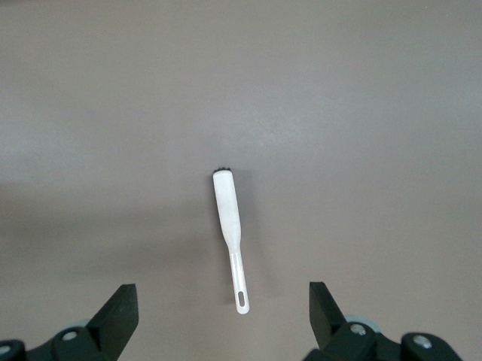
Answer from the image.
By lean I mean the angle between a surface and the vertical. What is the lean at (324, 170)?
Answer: 90°
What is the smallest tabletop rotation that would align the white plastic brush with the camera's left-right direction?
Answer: 81°
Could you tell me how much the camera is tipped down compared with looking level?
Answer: 85°
